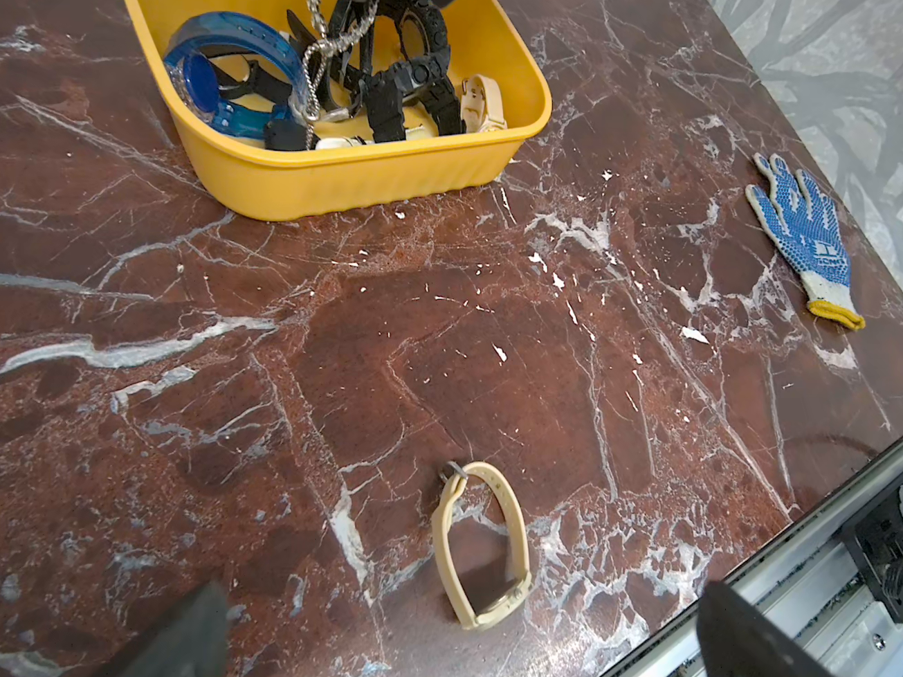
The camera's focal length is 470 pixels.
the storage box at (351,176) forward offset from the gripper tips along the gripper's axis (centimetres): 21.3
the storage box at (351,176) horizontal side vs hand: left
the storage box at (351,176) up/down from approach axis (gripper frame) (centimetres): 4.9 up
